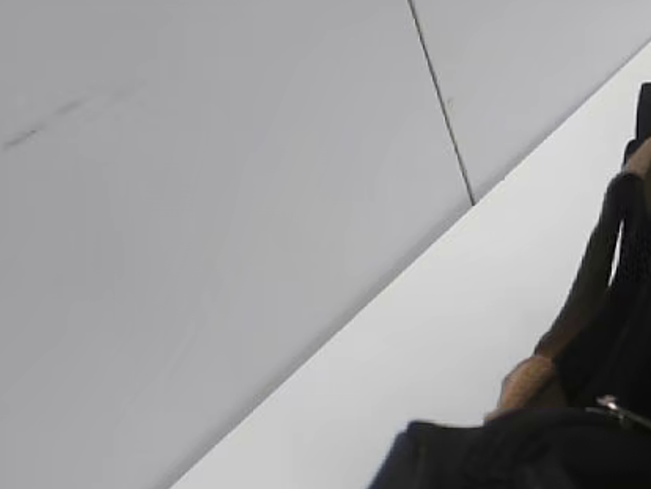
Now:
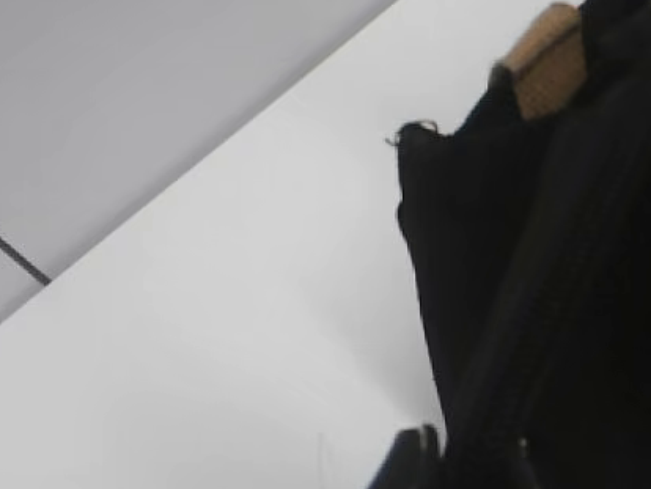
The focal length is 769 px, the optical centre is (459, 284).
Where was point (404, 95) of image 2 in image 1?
[408, 371]
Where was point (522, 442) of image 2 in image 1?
on the gripper
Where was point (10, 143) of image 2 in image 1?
[43, 447]
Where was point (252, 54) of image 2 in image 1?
[268, 341]
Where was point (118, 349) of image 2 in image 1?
out of view
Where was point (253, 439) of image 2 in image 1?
out of view
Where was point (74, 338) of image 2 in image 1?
out of view
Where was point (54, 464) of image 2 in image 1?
out of view
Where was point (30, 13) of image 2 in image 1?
[74, 333]
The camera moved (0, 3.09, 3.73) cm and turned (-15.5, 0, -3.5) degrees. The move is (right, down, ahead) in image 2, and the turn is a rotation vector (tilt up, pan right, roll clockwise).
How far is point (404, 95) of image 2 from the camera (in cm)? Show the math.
Match in image 1: (408, 371)
Lens distortion: small
Corrected for the turn = (408, 371) rotated by (15.5, 0, 3.5) degrees = (409, 158)
Parallax in y = 158 − 95 = 63 px
Pixels from centre = 158 − 284 = -126 px
Depth = (focal length × move down − pixels from centre × move ahead) / parallax = (769 × 3.09 − (-126) × 3.73) / 63 = (2376.21 − (-469.98)) / 63 = 2846.19 / 63 = 45.2 cm
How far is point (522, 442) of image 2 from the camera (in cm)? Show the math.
Match in image 1: it moves with the camera, so can't triangulate
Depth by eye ≈ 11.1 cm
